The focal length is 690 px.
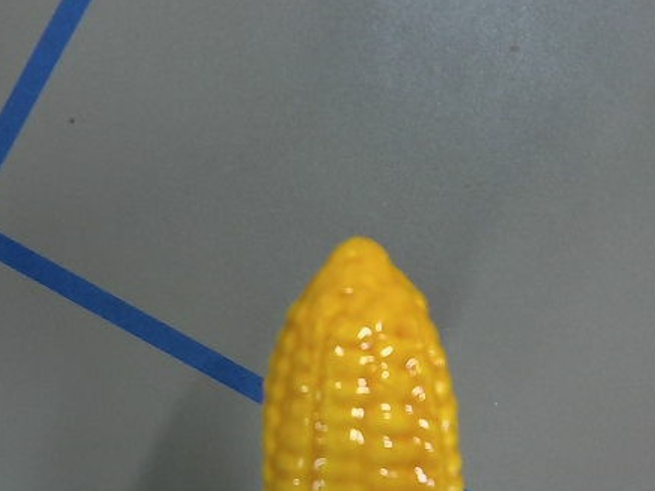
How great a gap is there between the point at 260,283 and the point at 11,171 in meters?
0.11

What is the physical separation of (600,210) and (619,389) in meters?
0.07

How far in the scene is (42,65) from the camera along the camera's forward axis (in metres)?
0.26

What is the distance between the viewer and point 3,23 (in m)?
0.26

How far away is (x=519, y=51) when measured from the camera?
27.5 cm

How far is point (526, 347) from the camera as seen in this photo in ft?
0.91

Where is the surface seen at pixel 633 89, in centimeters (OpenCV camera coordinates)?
(11.8, -6.0, 27.8)

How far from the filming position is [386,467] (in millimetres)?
130

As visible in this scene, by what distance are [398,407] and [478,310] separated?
14.8 centimetres

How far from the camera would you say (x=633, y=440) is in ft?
0.92

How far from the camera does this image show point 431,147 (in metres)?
0.27

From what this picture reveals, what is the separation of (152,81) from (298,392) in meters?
0.17

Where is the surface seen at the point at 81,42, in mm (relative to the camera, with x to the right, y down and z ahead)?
(-94, -78, 266)

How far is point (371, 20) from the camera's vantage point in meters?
0.27

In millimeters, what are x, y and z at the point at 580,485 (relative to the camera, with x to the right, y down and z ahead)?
(102, 97, 280)

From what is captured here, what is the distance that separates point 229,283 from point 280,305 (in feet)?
0.07

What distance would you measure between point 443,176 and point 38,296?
0.543ft

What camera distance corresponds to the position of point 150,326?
0.27 metres
